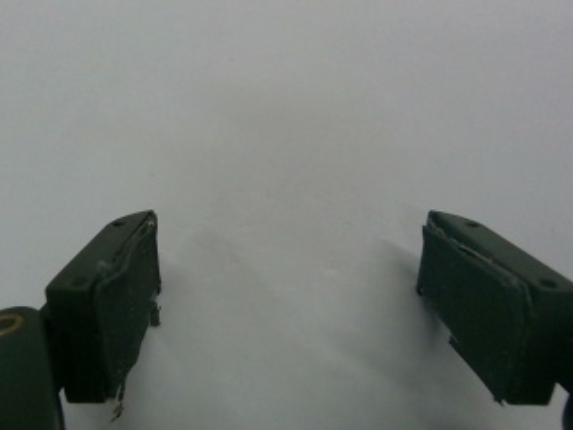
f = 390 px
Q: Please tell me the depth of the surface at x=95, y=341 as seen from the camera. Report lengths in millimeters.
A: Around 61 mm.
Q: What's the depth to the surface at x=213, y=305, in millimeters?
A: Looks like 108 mm.
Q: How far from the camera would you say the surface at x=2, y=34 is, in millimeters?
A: Maybe 154 mm.
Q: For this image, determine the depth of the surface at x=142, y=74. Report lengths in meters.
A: That's 0.147 m.
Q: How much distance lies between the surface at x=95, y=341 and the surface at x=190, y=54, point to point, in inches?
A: It's about 4.9 in.
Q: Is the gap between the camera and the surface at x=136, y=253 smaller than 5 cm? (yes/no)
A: No.
